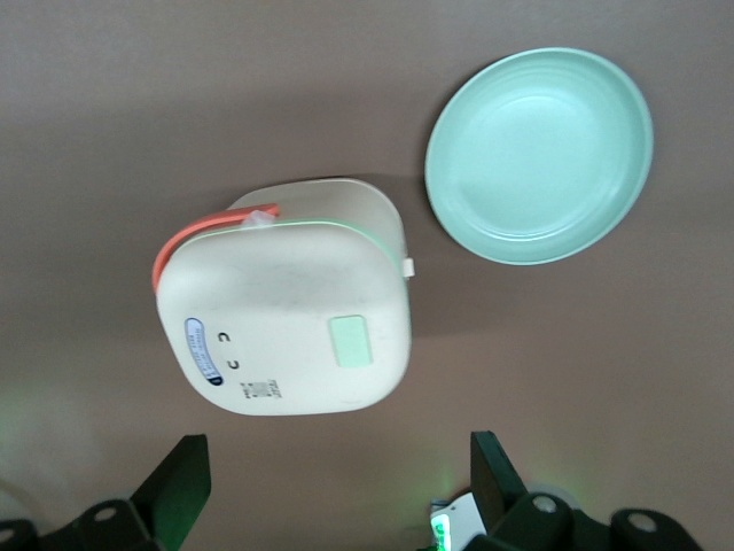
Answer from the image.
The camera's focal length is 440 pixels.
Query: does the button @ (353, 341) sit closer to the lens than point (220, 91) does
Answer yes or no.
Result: yes
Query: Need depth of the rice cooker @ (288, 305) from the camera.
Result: 310 mm
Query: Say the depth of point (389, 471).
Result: 647 mm
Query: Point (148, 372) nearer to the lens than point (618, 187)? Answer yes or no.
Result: no
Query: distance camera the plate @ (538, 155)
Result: 417 mm
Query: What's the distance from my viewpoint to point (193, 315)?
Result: 320 mm
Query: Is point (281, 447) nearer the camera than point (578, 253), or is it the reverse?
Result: point (578, 253)
